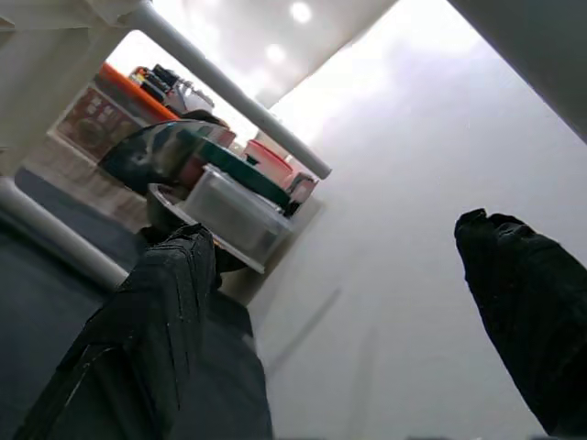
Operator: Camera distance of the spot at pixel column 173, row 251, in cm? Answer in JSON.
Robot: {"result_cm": 8.4}
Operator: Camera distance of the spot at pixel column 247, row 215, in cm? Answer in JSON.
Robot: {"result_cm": 96.1}
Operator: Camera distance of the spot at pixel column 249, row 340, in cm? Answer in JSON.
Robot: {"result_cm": 80.3}
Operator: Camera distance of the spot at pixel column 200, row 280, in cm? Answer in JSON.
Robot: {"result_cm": 9.2}
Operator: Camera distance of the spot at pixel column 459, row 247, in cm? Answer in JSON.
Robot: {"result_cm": 10.3}
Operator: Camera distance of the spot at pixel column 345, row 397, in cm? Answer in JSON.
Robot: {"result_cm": 47.9}
